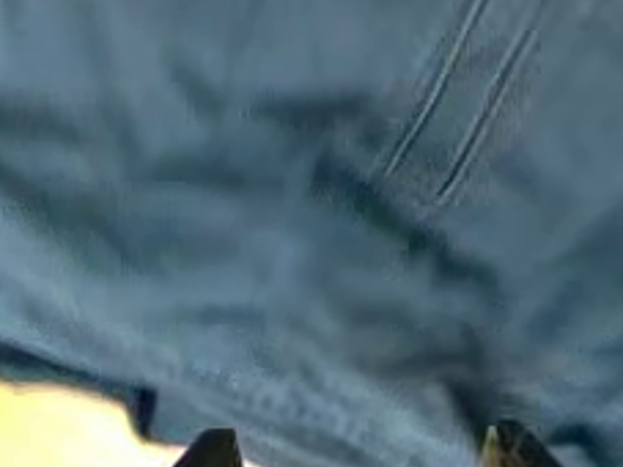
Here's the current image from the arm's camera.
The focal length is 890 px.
Checking: how far is point column 462, row 37 from point column 9, row 34, in centimeters? Roughly is fine. Just the number.
Answer:
13
When you look at this picture and think about how far things are from the camera, which would you say is nearer, point column 171, row 446 or point column 531, row 289?
Answer:
point column 531, row 289
what depth is point column 492, row 9 at
Report lengths in centimeters. Roughly is fine. Just the number.
Answer:
18
Point column 9, row 34 — depth, in centimeters? Roughly is fine. Just the number.
Answer:
24
